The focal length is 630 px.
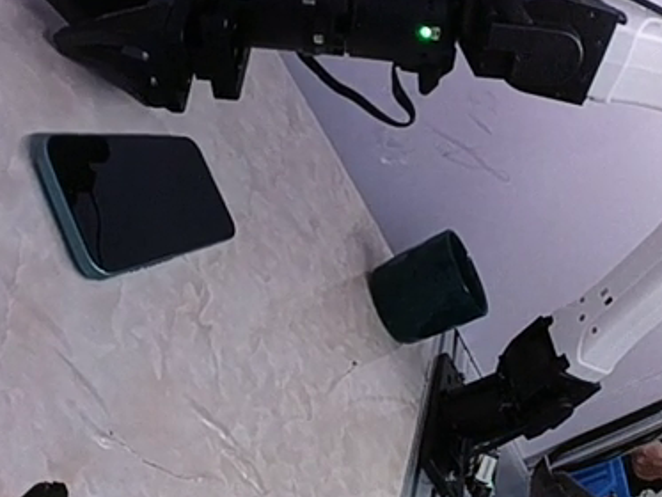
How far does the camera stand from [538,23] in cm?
29.1

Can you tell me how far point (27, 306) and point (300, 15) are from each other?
0.190m

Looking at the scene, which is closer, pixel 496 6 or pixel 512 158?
pixel 496 6

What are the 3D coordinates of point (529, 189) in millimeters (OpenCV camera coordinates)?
(235, -68, 715)

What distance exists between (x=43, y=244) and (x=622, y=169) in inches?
25.27

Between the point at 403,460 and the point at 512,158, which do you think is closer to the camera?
the point at 403,460

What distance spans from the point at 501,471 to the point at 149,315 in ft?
1.809

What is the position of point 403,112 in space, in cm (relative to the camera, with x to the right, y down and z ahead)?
(8.6, -15.8, 72.1)

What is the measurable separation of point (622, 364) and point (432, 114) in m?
0.415

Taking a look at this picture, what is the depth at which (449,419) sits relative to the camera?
57.7 cm

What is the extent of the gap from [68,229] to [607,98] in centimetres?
28.5

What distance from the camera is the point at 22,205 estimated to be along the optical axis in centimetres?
24.5

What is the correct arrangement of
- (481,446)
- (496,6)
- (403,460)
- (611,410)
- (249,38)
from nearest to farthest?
(496,6)
(249,38)
(403,460)
(481,446)
(611,410)

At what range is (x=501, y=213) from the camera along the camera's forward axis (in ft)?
2.408

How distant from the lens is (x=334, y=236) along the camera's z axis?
0.564 meters

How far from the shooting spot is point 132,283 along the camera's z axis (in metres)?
0.292

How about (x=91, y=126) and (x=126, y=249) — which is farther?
(x=91, y=126)

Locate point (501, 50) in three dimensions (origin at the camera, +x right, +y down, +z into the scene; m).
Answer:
(0.087, -0.098, 0.297)

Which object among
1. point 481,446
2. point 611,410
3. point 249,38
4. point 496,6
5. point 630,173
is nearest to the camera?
point 496,6

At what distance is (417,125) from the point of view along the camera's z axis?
0.725 meters

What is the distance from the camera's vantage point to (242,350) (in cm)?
35.2

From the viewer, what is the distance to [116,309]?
10.77 inches

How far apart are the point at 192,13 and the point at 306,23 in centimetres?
5.9
